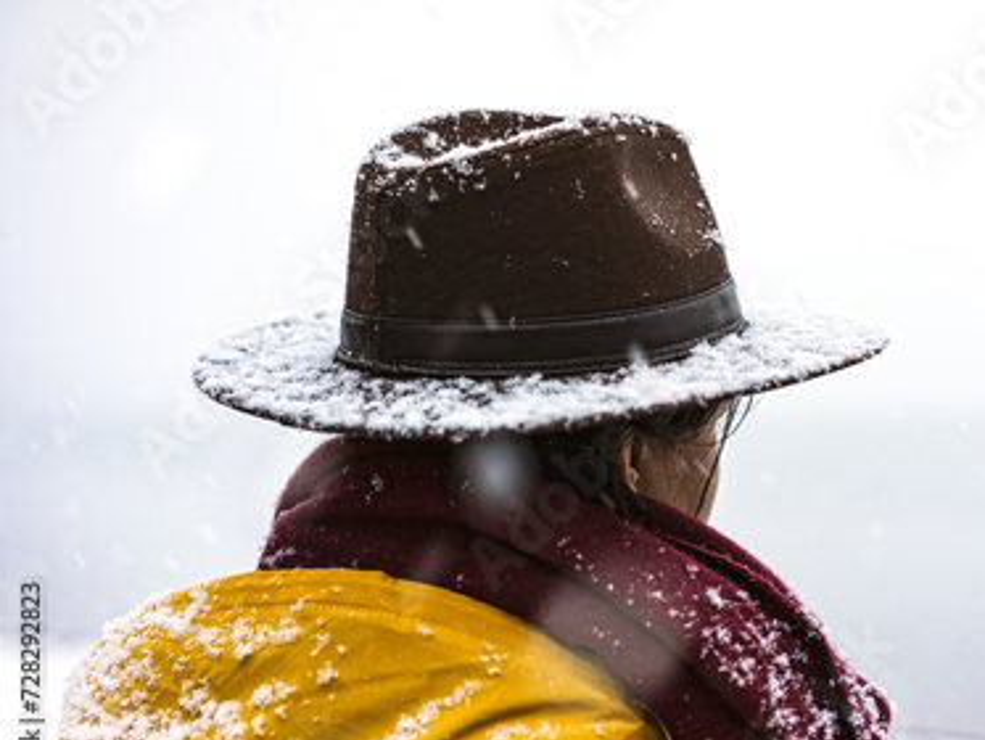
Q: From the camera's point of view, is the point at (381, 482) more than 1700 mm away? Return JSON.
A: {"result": false}
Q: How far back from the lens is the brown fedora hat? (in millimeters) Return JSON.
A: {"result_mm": 744}
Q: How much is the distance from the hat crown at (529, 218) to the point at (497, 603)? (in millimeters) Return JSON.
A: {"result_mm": 184}
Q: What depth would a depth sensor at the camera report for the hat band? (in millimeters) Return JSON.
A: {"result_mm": 741}
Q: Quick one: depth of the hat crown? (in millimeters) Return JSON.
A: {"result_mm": 745}
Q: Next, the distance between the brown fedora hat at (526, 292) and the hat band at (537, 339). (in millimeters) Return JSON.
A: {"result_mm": 24}
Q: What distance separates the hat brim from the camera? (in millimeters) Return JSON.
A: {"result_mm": 710}
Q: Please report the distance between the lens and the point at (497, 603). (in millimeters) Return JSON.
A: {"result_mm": 709}
